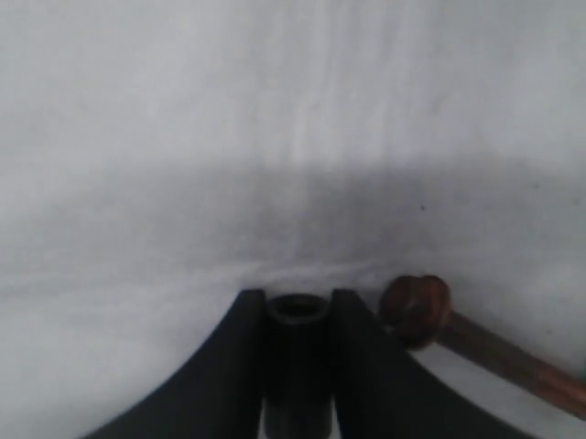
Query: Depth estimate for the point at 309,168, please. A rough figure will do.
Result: 112 millimetres
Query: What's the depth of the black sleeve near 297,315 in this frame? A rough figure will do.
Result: 103 millimetres
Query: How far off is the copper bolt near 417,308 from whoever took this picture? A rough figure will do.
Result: 109 millimetres
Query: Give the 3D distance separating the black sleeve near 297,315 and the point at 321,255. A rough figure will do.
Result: 19 millimetres
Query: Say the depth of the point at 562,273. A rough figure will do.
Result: 126 millimetres
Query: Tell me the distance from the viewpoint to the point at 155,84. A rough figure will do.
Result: 104 millimetres
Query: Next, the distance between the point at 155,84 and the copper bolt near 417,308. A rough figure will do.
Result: 81 millimetres
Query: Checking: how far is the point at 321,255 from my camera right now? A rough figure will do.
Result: 116 millimetres
